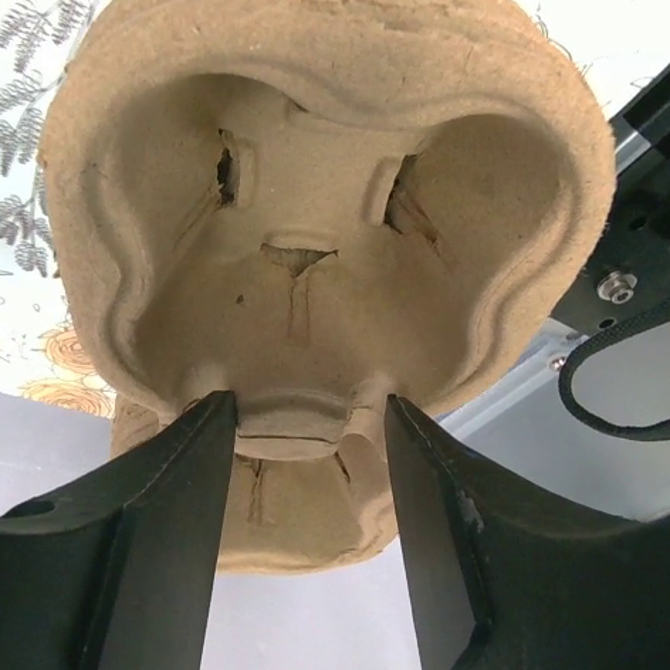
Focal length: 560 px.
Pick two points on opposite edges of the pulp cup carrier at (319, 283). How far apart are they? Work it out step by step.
Real size ≈ 10.4 cm
Edge pixels: (63, 283), (571, 283)
Apparent size = 571 - 63 = 508 px
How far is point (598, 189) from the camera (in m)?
0.099
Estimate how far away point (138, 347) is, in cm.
13.1
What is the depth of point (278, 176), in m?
0.142
